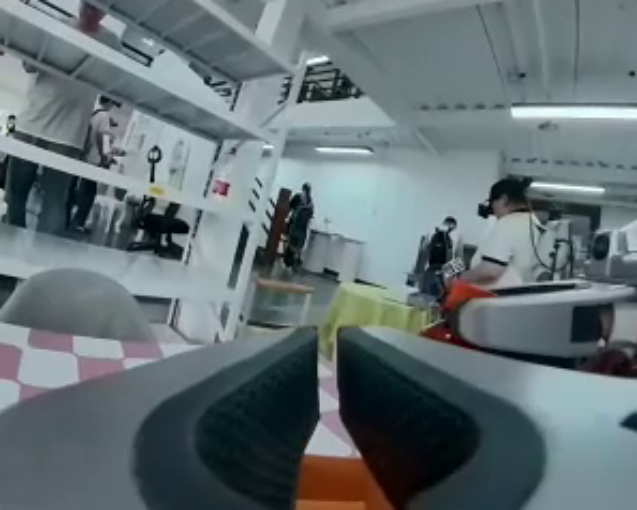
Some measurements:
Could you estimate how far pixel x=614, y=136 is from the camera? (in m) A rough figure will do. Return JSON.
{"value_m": 2.9}
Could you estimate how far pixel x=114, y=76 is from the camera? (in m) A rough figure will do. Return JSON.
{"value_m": 1.1}
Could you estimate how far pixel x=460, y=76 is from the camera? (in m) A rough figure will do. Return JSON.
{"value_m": 2.8}
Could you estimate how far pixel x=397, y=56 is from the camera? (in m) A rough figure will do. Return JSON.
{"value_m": 2.7}
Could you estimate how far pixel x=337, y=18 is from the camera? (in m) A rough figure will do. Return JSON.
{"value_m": 2.1}
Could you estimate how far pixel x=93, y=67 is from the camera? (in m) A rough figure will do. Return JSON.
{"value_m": 1.0}
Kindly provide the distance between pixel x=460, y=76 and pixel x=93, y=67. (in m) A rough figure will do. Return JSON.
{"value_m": 3.1}
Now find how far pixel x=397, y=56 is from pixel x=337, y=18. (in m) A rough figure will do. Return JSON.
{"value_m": 0.9}
